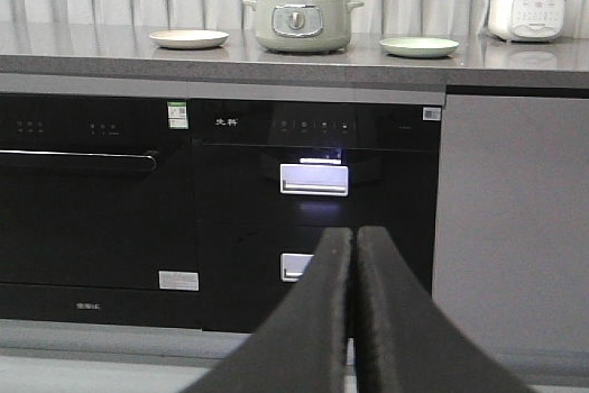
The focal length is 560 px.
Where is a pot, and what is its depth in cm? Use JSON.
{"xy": [291, 24], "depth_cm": 129.3}
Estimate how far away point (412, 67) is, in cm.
121.7
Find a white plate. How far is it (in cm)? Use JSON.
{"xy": [181, 39], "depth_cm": 143.9}
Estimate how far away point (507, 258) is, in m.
1.35
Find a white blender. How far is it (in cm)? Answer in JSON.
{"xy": [527, 9], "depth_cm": 157.6}
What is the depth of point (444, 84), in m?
1.24
